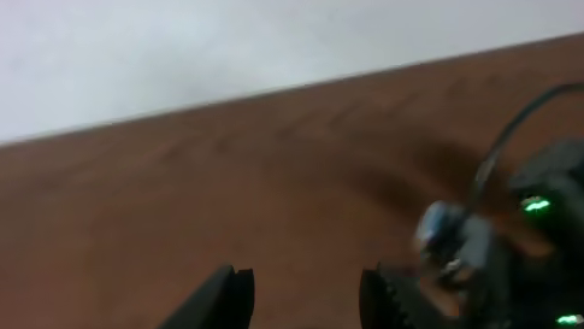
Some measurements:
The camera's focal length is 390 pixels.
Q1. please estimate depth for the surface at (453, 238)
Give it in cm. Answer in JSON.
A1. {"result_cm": 32.6}

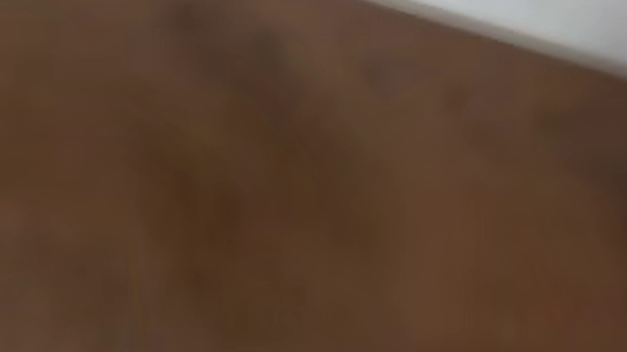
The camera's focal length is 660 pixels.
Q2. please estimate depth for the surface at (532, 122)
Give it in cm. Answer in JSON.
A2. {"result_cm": 72.4}

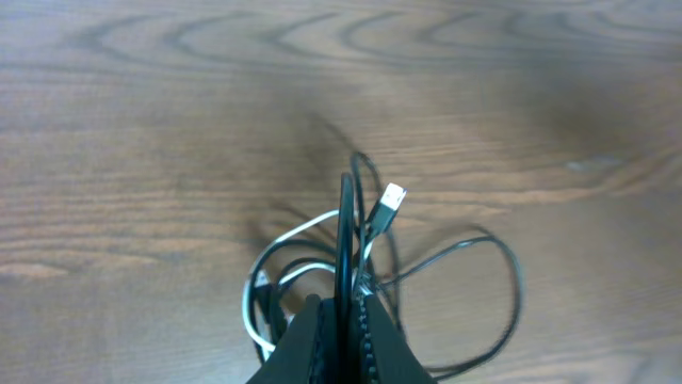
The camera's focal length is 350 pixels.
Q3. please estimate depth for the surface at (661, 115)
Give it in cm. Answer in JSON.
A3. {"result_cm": 48.6}

